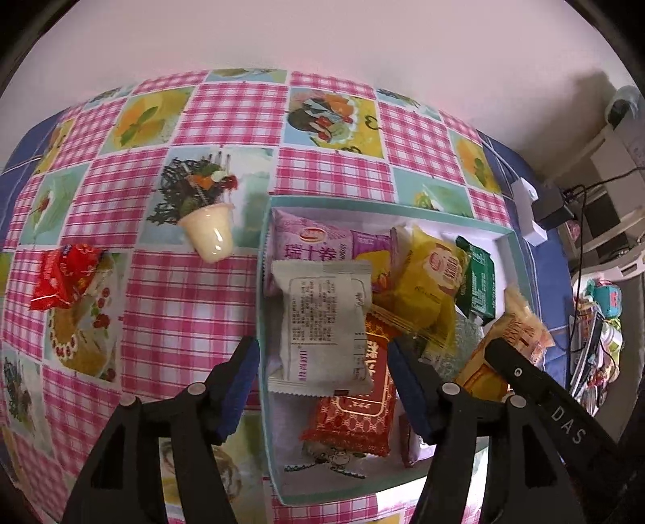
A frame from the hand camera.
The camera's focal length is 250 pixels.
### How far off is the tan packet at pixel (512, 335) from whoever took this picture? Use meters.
0.125 meters

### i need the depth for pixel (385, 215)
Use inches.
8.1 inches

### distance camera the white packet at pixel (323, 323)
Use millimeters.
142 millimeters

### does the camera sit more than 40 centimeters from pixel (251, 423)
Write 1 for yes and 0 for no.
0

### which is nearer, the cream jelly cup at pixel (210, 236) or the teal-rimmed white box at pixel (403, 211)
the cream jelly cup

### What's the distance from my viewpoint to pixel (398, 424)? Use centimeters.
16.6 centimeters

